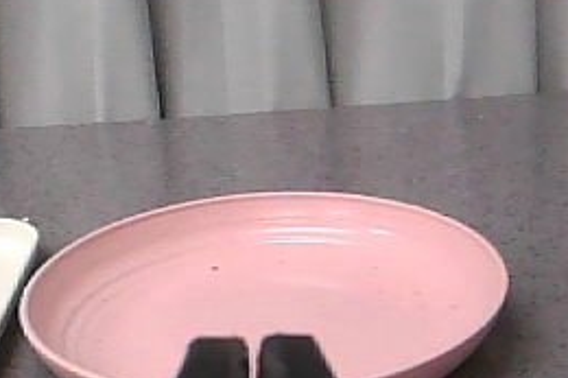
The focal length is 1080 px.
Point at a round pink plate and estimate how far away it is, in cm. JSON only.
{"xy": [398, 289], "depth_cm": 47.9}
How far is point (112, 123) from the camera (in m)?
0.827
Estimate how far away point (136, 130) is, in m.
0.801
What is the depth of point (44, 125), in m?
0.833
